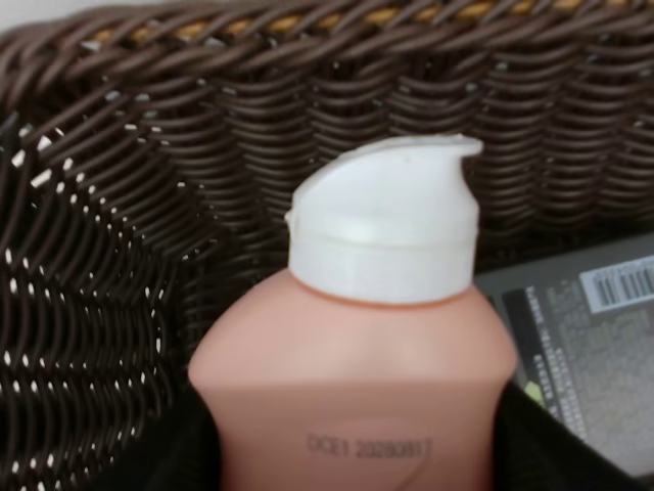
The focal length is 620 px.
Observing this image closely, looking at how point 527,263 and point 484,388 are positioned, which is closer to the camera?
point 484,388

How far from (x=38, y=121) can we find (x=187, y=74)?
0.037 m

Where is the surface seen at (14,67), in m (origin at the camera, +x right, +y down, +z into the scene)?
(-0.068, -0.039, 0.133)

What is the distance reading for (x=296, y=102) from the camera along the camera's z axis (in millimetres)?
154

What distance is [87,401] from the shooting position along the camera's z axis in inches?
6.78

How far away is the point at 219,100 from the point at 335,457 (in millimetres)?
95

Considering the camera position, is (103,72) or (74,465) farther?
(74,465)

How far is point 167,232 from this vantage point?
20.1cm

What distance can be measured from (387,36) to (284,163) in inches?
2.16

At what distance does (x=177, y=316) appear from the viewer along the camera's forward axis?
0.215m

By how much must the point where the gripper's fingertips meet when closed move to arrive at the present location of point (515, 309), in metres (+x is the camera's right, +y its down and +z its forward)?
(0.047, -0.014, 0.046)

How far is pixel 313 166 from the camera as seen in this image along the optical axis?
0.178 metres

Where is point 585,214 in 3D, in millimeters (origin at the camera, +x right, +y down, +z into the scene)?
(81, -11, 201)

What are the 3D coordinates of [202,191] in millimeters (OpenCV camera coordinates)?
(-39, -17, 187)

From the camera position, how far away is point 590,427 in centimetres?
16.5

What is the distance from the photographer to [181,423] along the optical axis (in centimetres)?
10.0

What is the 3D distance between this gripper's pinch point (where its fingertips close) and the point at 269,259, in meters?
0.100

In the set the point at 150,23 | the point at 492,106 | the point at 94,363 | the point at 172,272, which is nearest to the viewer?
the point at 150,23

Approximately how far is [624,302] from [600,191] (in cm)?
3.9

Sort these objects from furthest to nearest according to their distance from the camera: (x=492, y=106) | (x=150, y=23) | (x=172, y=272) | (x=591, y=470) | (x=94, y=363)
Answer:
1. (x=172, y=272)
2. (x=94, y=363)
3. (x=492, y=106)
4. (x=150, y=23)
5. (x=591, y=470)

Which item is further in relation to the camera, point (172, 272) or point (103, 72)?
point (172, 272)

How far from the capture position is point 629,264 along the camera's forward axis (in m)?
0.171

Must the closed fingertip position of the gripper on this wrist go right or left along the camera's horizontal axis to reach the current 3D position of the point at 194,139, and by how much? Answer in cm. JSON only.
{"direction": "left", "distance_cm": 4.0}

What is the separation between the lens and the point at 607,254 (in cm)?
17.2

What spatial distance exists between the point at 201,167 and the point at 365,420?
107mm

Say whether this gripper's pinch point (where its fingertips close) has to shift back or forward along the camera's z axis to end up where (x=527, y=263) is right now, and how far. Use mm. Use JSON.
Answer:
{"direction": "forward", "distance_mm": 49}
